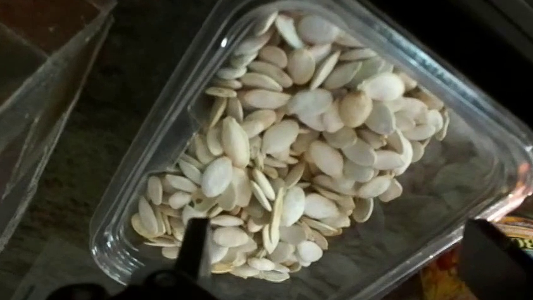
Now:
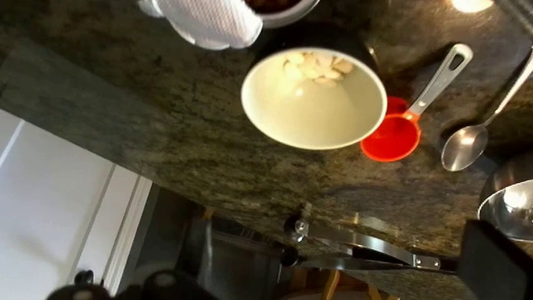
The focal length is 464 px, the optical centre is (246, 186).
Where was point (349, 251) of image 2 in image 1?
out of view
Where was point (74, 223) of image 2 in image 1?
out of view
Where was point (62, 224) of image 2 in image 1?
out of view
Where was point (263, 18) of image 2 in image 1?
out of view
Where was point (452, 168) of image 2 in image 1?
out of view
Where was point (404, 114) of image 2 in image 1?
out of view
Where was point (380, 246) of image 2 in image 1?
out of view
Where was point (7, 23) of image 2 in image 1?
out of view
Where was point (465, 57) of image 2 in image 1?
out of view
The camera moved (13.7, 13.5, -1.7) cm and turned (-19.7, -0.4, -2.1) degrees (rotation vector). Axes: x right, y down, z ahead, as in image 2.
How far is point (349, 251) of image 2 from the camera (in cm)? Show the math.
Match in image 1: out of view, so can't triangulate
Estimated depth ≈ 70.4 cm
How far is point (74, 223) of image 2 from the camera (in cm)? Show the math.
Match in image 1: out of view, so can't triangulate
Estimated depth ≈ 174.5 cm
